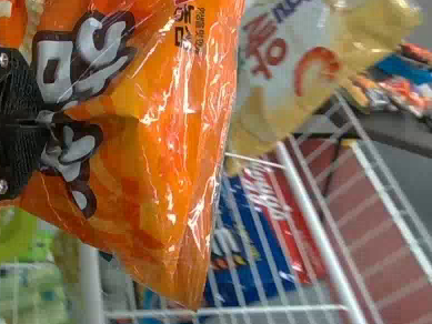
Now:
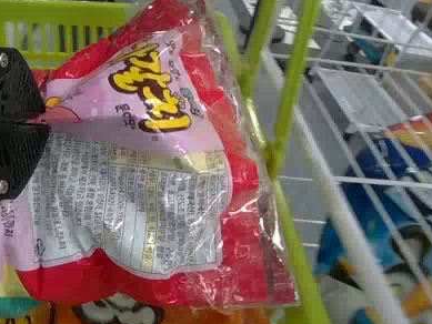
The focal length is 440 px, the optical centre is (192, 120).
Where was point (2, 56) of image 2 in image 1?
on the gripper
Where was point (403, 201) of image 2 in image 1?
hidden
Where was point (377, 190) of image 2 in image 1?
hidden
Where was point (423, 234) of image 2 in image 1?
hidden
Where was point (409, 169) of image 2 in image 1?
hidden
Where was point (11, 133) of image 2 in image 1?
on the gripper
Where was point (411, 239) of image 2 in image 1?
hidden
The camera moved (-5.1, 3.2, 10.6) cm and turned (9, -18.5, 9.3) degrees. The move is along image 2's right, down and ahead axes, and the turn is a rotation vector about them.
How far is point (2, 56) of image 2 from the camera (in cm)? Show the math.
Same point in image 1: it moves with the camera, so can't triangulate
Depth by eye: about 15.3 cm
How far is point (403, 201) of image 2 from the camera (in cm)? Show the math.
Same point in image 1: hidden, so can't triangulate
Depth by eye: about 37.6 cm
